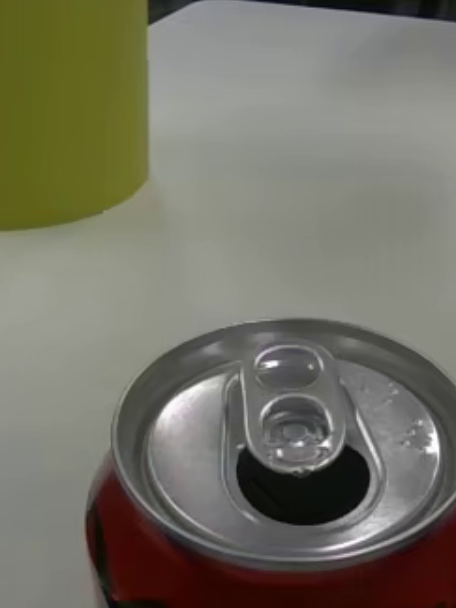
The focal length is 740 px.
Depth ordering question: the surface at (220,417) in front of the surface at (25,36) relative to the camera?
yes
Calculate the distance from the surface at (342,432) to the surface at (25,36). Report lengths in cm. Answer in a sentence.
It comes to 33.8 cm.
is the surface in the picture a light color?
yes, it's whitish
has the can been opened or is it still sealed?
it's been opened
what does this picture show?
a red drink can with a silver top sits on a white table near a yellow-green object with a curved bottom edge.
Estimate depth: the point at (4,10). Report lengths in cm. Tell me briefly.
Depth: 38.3 cm.
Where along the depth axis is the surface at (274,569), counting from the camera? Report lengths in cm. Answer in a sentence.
It's roughly 9.1 cm from the lens.
